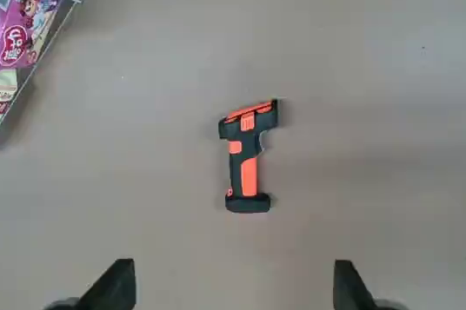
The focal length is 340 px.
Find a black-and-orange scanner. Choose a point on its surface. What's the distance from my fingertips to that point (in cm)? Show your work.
Where the fingertips would meet: at (236, 265), depth ≈ 15.6 cm
Black-and-orange scanner: at (249, 155), depth ≈ 55.2 cm
Forward = object depth - fingertip depth = 55.2 - 15.6 = 39.6 cm
Right of the fingertips ≈ -0.1 cm
Down from the fingertips ≈ -5.2 cm
Straight-line distance = √(forward² + right² + down²) = √(39.6² + (-0.1)² + (-5.2)²) = 39.9 cm
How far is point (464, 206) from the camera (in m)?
0.604
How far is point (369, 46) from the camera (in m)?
0.558
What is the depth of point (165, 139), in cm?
59.6
